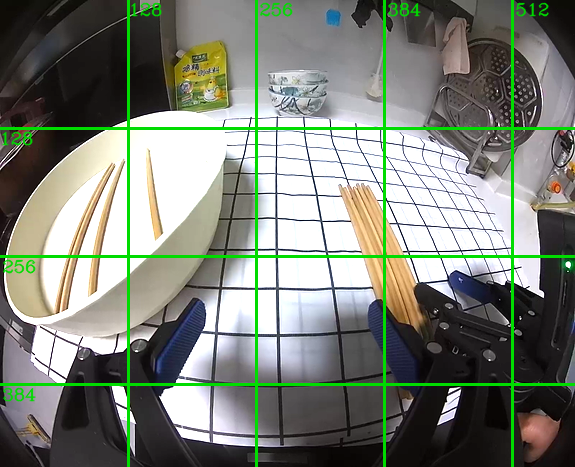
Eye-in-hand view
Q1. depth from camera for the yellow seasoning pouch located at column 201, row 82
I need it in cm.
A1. about 37.8 centimetres

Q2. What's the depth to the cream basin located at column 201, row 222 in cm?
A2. about 13.9 centimetres

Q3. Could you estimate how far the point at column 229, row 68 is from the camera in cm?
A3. about 38.1 centimetres

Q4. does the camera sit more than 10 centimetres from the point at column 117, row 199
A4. yes

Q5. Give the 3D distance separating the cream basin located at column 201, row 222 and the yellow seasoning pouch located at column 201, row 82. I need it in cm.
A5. about 44.6 centimetres

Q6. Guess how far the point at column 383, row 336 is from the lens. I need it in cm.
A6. about 8.9 centimetres

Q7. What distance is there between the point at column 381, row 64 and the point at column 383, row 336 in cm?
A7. about 57.7 centimetres

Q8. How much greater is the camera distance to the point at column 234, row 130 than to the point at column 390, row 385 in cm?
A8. about 20.2 centimetres

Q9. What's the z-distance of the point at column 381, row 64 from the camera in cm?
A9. about 36.7 centimetres

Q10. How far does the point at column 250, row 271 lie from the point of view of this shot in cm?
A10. about 18.7 centimetres

